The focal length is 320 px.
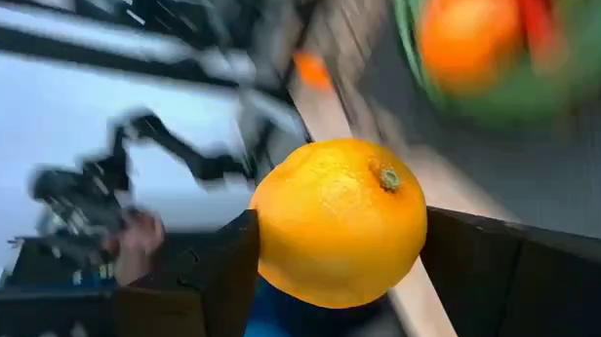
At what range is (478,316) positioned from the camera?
0.235ft

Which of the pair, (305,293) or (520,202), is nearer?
(305,293)

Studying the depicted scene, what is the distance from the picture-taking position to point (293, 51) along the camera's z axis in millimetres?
682

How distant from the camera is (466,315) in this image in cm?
7.6

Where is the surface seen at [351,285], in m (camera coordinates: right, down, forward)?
(0.015, 0.034, 0.092)

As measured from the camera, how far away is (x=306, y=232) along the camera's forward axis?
0.090 m

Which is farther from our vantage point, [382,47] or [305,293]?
[382,47]

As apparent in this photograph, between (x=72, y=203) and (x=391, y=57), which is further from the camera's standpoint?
(x=72, y=203)

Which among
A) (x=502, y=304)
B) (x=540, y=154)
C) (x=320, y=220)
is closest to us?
(x=502, y=304)

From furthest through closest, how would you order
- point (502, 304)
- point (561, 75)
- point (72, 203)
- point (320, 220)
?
point (72, 203), point (561, 75), point (320, 220), point (502, 304)

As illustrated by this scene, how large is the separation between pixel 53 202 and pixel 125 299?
2.241 feet

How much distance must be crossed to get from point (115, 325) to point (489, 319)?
0.237 feet

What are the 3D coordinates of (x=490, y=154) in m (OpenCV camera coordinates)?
(0.174, -0.013, 0.284)

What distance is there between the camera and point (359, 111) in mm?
465

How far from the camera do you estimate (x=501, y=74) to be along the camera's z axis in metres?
0.250

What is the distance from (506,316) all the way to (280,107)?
2.016 feet

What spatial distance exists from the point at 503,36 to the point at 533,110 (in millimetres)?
63

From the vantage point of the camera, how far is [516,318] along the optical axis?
6.0 centimetres

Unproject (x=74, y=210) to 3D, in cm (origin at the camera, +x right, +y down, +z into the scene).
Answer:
(-40.6, 7.6, 57.0)

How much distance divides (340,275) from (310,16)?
0.629 meters

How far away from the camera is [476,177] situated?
295mm

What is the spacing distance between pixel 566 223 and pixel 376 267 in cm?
22.5

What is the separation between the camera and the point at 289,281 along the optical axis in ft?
0.318
